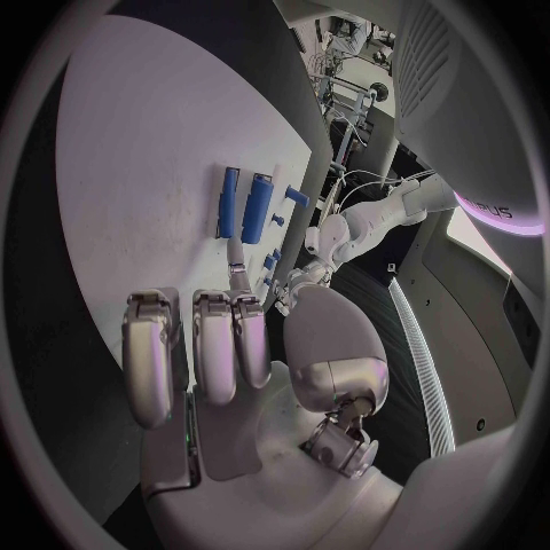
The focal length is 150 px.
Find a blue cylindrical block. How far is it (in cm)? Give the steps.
Pixel: (258, 199)
Endpoints: (245, 207), (266, 212)
Size in pixels = sqrt((266 - 245)**2 + (212 - 207)**2) = 22 px
Real size ~ 2.3 cm
Distance = focal length * real size / size in pixels = 150 * 2.3 / 22 = 15.7 cm
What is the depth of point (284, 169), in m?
0.226
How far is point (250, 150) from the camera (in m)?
0.142
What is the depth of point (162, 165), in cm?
7.4
